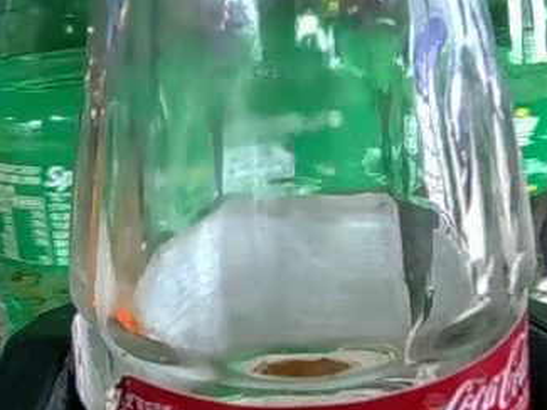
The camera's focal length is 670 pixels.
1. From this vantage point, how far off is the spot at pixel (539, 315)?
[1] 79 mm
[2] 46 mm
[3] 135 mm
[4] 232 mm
[1]
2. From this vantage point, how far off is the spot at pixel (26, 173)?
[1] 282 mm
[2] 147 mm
[2]
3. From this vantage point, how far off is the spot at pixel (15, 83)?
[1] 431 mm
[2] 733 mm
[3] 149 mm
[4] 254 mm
[3]
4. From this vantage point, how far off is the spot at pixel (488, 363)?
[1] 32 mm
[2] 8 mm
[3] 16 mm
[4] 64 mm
[4]
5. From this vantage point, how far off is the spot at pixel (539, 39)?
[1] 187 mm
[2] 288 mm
[1]
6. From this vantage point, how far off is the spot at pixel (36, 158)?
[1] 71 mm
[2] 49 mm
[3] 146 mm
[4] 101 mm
[3]
